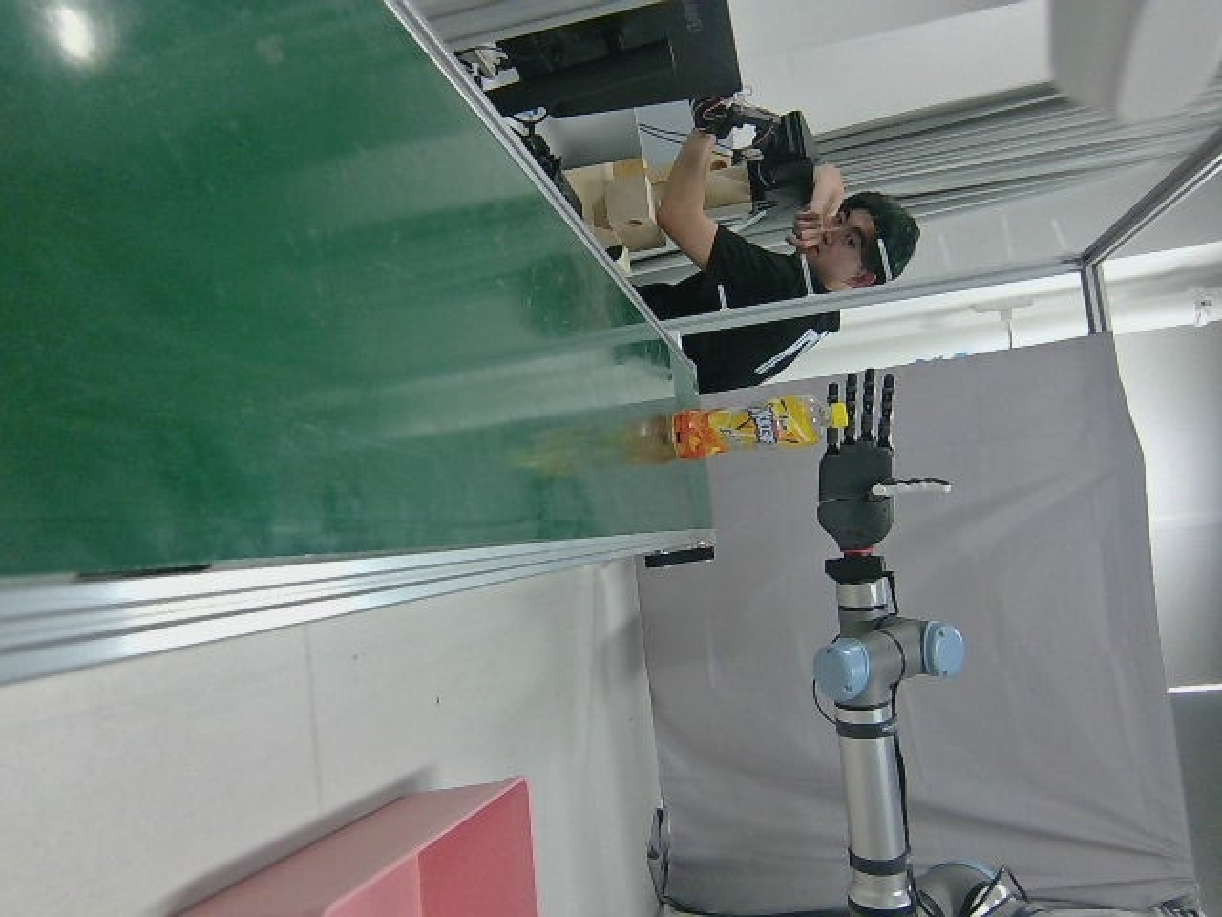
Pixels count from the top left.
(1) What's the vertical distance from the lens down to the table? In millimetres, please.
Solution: 150 mm
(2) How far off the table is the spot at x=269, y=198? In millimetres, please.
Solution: 0 mm
